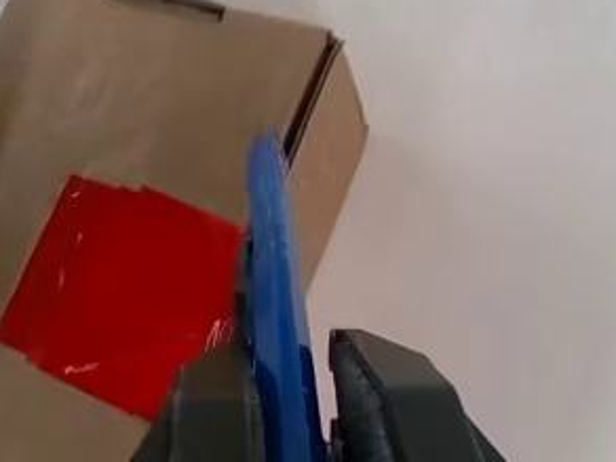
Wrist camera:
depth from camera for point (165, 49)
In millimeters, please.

177 millimeters

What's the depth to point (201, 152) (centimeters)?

16.7 centimeters

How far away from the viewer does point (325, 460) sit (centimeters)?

7.6 centimeters

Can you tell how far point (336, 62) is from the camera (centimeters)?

17.6 centimeters

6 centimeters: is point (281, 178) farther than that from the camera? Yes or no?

yes

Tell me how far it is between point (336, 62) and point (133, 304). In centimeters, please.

6.5 centimeters

